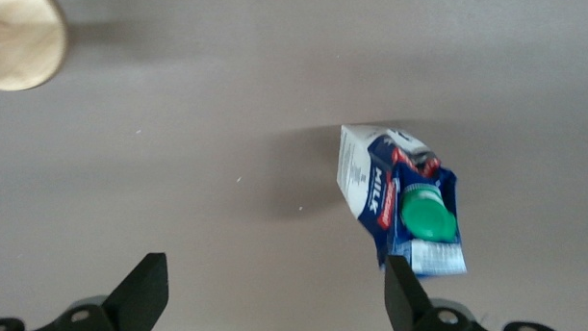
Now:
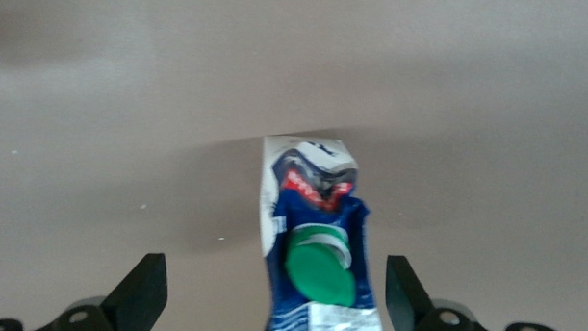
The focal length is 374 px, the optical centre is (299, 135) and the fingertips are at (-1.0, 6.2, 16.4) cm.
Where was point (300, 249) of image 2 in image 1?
[414, 200]
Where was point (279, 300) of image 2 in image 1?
[393, 237]
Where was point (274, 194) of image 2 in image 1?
[367, 168]
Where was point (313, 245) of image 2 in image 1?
[423, 198]
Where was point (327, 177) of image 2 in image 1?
[411, 156]
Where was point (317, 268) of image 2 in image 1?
[425, 214]
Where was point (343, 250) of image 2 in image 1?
[441, 204]
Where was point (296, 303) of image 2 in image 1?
[404, 239]
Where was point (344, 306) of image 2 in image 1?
[440, 242]
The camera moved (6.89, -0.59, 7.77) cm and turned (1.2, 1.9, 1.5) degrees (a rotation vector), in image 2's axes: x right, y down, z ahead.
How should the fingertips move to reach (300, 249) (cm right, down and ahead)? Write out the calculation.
Match in image 1: (414, 200)
Lens distortion: small
Without the rotation = (414, 200) rotated by (-1.2, -1.9, -1.5) degrees = (403, 205)
Disparity in x = 403 - 300 = 103 px
Pixels from centre = 403 - 299 = 104 px
Depth = (focal length * move right - pixels from centre * move ahead) / disparity = (374 * 6.89 - 104 * 7.77) / 103 = (2576.86 - 808.08) / 103 = 1768.78 / 103 = 17.2 cm
Right of the camera = (x - centre x) * depth / focal length = (300 - 299) * 17.2 / 374 = 0.0 cm
Down from the camera = (y - centre y) * depth / focal length = (249 - 135) * 17.2 / 374 = 5.2 cm
From the fingertips = (right, down, depth) - fingertips = (0.0, 5.2, 17.2) - (-1.0, 6.2, 16.4) = (1.0, -1.0, 0.8) cm
Between the fingers? maybe
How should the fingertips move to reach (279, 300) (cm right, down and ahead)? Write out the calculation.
Match in image 1: (393, 237)
Lens distortion: small
Without the rotation = (393, 237) rotated by (-1.2, -1.9, -1.5) degrees = (383, 242)
Disparity in x = 383 - 279 = 104 px
Pixels from centre = 383 - 299 = 84 px
Depth = (focal length * move right - pixels from centre * move ahead) / disparity = (374 * 6.89 - 84 * 7.77) / 104 = (2576.86 - 652.68) / 104 = 1924.18 / 104 = 18.5 cm
Right of the camera = (x - centre x) * depth / focal length = (279 - 299) * 18.5 / 374 = -1.0 cm
Down from the camera = (y - centre y) * depth / focal length = (300 - 135) * 18.5 / 374 = 8.2 cm
From the fingertips = (right, down, depth) - fingertips = (-1.0, 8.2, 18.5) - (-1.0, 6.2, 16.4) = (0.0, 2.0, 2.1) cm
Between the fingers? no
